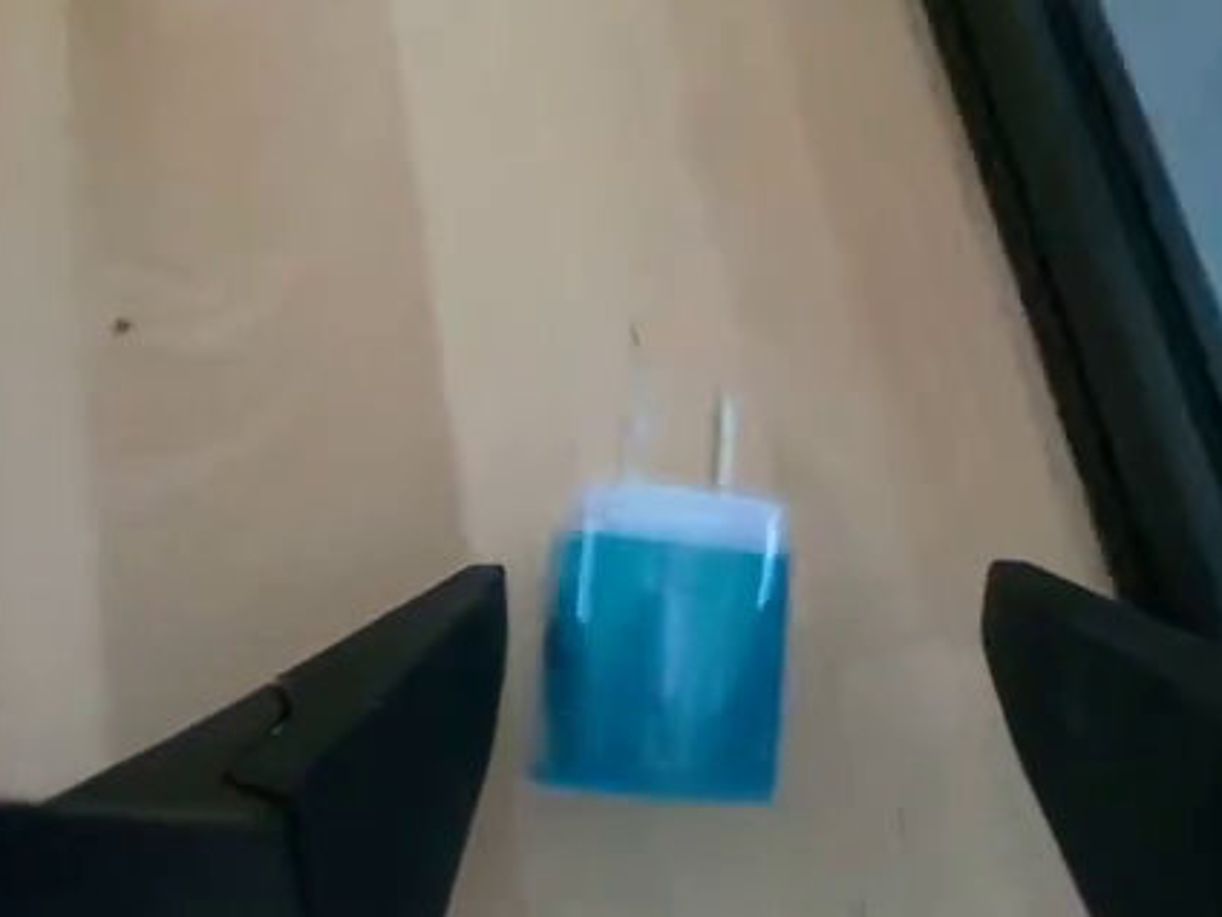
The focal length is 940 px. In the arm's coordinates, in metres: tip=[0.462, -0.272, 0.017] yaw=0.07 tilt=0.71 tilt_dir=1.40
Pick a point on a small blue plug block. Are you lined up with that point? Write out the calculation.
Small blue plug block: at (667, 661)
Going straight down, the gripper lands at: (761, 605)
Offset right in the picture ≈ -0.012 m
Offset up in the picture ≈ -0.007 m
Picture right, in the arm's axes = (cos(yaw), sin(yaw)) = (cos(0.07), sin(0.07)) = (0.998, 0.070)
Picture up, in the arm's axes = (-sin(yaw), cos(yaw)) = (-0.070, 0.998)
Move = offset right × picture right + offset up × picture up = -0.012 × (0.998, 0.070) + (-0.007) × (-0.070, 0.998) = (-0.011, -0.008) m
Goal = tip + move = (0.462, -0.272) + (-0.011, -0.008) = (0.451, -0.280) m
Length of the move = √((-0.011)² + (-0.008)²) = 0.014 m
Lined up (within 0.02 m)? 0.014 < 0.02, so yes
